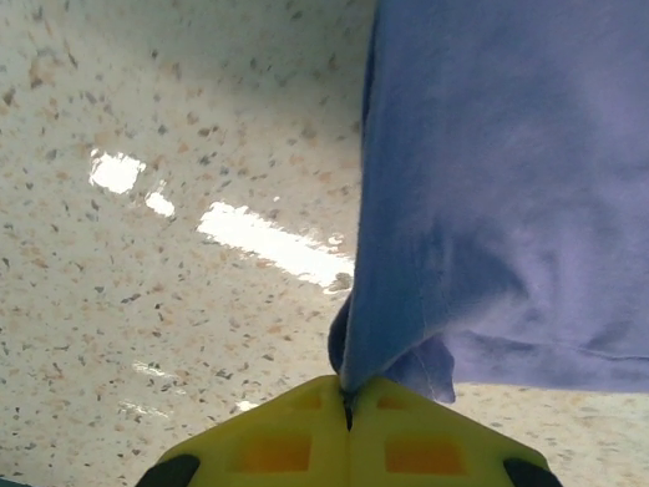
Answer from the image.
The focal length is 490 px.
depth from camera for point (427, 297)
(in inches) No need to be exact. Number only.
6
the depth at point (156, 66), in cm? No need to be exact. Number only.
13
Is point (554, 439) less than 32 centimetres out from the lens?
Yes.
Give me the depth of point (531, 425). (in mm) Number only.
196
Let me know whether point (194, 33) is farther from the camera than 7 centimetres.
Yes.
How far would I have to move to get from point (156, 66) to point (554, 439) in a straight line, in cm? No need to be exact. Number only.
20
